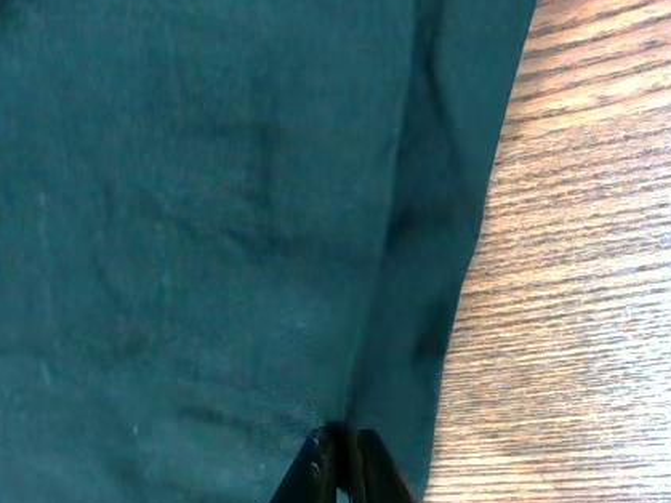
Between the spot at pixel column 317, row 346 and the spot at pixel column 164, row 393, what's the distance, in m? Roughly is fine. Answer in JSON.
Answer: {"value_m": 0.05}
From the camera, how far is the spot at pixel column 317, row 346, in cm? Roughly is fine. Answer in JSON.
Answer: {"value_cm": 12}
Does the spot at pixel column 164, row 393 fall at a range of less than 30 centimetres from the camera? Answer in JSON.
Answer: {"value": true}
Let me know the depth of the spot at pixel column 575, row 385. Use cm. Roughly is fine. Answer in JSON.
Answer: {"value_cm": 11}
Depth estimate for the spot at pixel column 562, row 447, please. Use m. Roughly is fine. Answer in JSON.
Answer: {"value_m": 0.12}
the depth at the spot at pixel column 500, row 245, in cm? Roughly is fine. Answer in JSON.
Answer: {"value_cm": 11}
